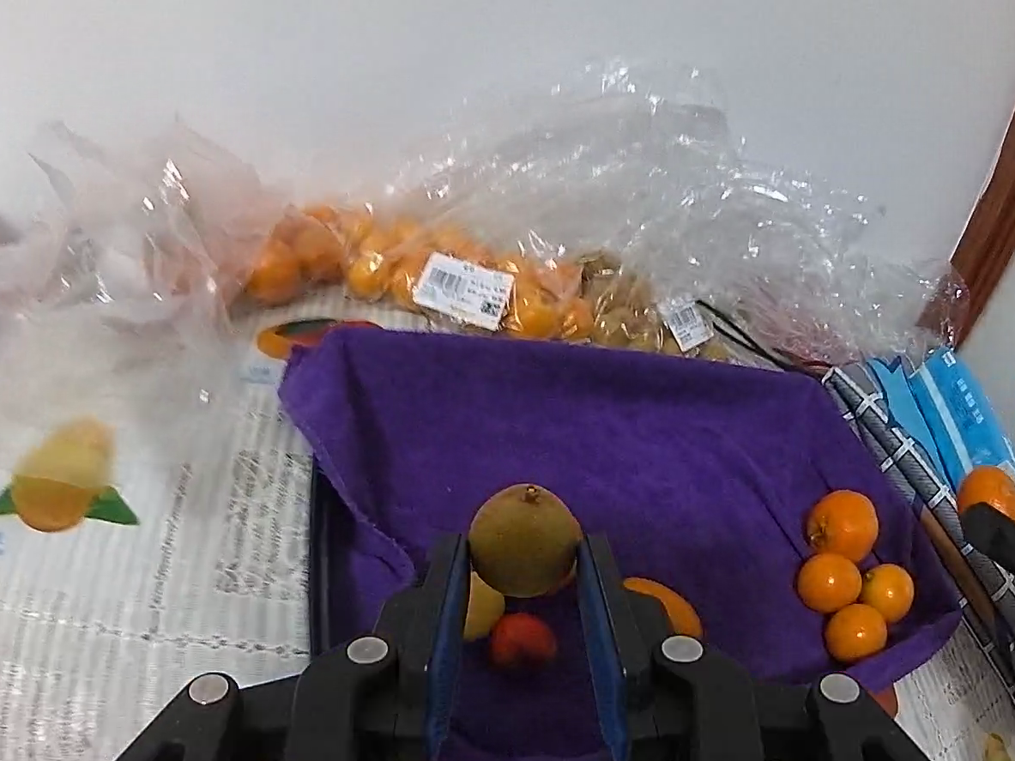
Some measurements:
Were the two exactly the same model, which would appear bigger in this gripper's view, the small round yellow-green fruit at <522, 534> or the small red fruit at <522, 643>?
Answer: The small round yellow-green fruit
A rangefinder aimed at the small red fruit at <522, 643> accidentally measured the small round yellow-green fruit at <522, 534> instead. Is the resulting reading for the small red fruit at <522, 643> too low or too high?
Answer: Too low
